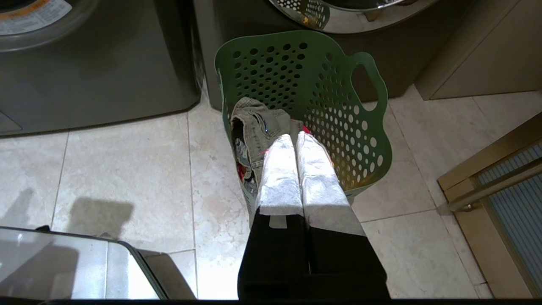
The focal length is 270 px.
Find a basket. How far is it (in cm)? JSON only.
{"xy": [339, 106], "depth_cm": 63.5}
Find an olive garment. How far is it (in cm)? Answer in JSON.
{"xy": [254, 123], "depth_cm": 57.9}
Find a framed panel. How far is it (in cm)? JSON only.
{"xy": [499, 186], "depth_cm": 56.8}
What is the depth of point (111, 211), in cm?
70.6
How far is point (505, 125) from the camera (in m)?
0.970
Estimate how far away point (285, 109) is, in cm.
82.0
